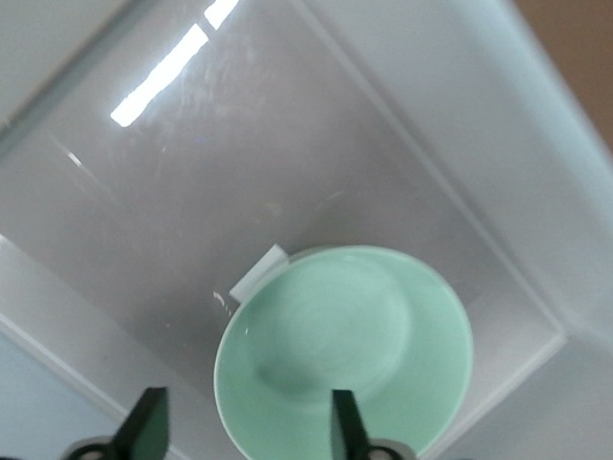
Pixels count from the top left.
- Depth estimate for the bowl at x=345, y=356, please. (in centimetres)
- Around 26.4 centimetres.
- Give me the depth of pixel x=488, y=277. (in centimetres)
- Around 27.0 centimetres.
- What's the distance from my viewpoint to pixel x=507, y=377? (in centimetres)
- Around 29.2 centimetres.
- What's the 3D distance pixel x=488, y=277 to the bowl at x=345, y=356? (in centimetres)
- Around 9.2 centimetres.
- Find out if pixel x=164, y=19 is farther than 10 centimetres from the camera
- Yes.
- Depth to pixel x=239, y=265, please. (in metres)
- Around 0.239 metres.
